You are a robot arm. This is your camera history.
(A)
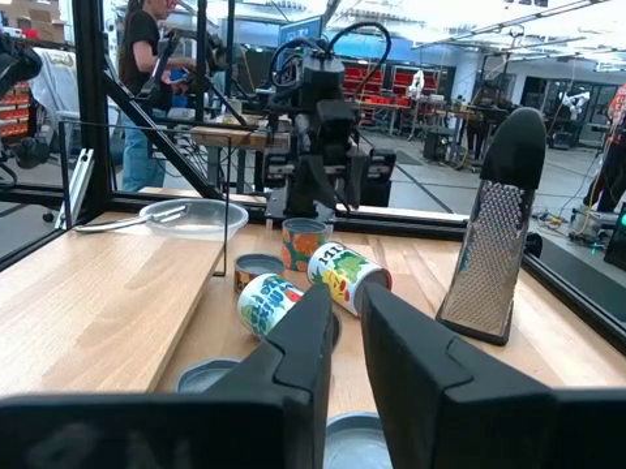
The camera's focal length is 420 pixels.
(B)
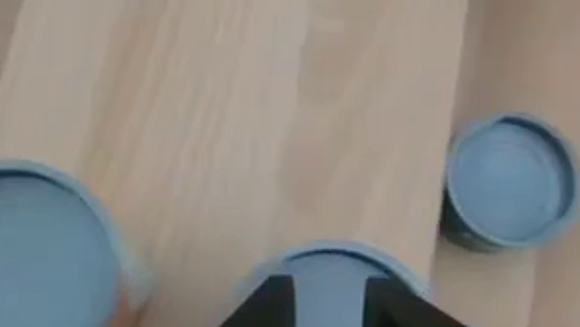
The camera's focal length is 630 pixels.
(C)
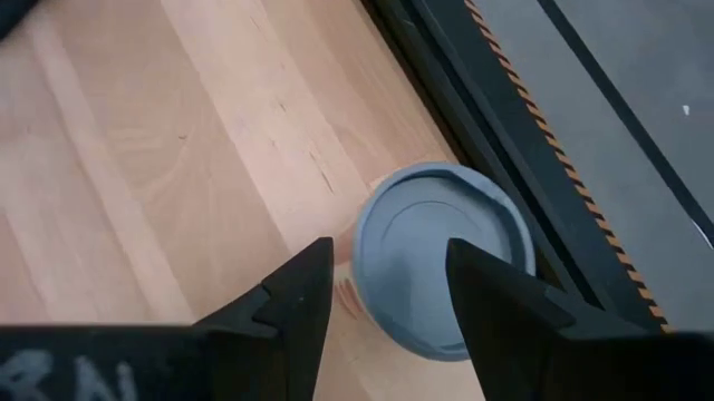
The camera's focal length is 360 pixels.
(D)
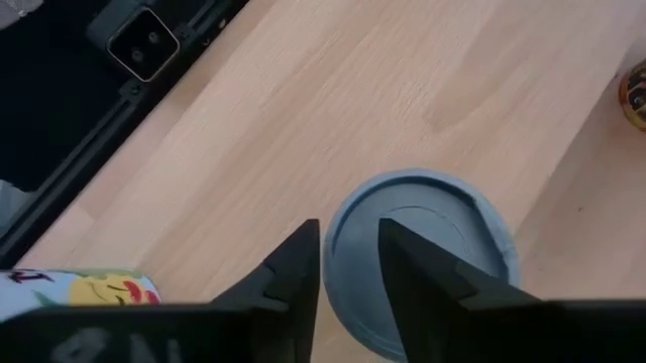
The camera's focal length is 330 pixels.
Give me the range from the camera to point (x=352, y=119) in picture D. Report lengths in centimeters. 18.8
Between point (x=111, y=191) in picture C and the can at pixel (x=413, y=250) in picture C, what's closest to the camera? can at pixel (x=413, y=250) in picture C
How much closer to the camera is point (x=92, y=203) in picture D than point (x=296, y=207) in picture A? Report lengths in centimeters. 46.6
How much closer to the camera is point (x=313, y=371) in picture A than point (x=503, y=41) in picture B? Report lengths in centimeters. 29.2
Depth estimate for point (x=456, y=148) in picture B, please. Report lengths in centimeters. 30.1
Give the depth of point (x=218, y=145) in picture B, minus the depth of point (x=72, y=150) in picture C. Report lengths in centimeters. 11.3
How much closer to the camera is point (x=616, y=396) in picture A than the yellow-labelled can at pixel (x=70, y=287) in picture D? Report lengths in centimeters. 9.9
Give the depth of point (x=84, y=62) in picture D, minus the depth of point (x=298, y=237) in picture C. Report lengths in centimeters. 25.5
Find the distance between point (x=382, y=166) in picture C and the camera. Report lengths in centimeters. 18.7
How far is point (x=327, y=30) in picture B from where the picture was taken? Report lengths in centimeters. 29.1
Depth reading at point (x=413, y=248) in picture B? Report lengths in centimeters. 26.9
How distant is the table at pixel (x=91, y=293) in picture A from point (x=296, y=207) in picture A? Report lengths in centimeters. 39.3
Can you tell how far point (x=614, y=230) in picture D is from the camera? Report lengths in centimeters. 19.6
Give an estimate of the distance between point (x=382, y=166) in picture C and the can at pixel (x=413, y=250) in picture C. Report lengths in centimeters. 7.3
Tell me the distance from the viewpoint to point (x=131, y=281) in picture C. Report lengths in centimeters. 15.1
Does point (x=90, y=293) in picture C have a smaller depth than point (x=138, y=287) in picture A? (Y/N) Y
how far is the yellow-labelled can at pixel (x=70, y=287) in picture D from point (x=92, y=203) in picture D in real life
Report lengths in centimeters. 14.5
